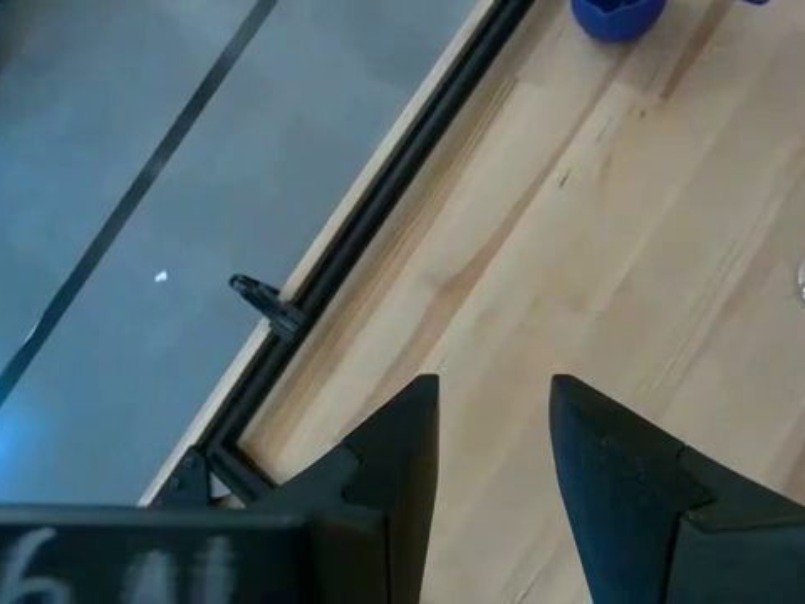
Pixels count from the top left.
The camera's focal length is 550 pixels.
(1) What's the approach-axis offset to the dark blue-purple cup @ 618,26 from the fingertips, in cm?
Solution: 34.2
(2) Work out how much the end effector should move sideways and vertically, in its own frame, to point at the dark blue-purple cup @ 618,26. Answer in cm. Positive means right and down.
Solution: 10.9, -11.3
